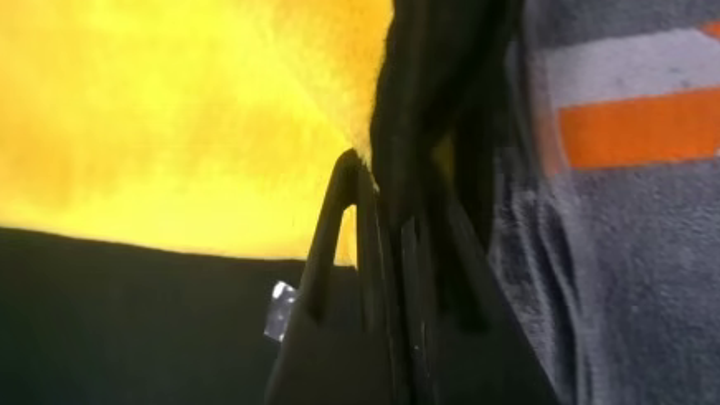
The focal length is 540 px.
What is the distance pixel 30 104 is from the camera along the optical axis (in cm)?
24.4

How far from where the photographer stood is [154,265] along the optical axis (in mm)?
257

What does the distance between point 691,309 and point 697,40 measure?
0.259 feet

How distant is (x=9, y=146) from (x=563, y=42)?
247mm

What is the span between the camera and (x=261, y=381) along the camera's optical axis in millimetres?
246

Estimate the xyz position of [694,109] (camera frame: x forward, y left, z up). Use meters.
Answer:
(0.150, -0.093, 0.026)

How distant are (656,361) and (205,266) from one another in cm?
18.0

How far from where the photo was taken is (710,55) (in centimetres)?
14.6

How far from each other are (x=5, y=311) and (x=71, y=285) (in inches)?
2.59

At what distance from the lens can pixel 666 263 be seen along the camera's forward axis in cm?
16.5

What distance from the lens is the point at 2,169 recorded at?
0.251 meters

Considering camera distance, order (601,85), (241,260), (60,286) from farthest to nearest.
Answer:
(60,286) → (241,260) → (601,85)

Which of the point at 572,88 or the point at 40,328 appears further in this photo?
the point at 40,328

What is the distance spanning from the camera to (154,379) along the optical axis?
0.898 ft

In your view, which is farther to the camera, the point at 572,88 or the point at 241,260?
the point at 241,260

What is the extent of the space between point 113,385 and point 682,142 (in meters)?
0.287

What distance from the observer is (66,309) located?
28.9cm

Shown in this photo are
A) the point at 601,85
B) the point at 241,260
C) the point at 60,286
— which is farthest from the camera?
the point at 60,286

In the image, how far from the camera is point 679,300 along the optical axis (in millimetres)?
166

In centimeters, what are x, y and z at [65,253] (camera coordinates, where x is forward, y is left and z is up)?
(27.9, 15.7, -2.7)

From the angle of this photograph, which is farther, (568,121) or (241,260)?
(241,260)

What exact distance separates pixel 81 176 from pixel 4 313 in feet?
0.449

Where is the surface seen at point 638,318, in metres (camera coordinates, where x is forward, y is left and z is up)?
(0.171, -0.086, -0.036)
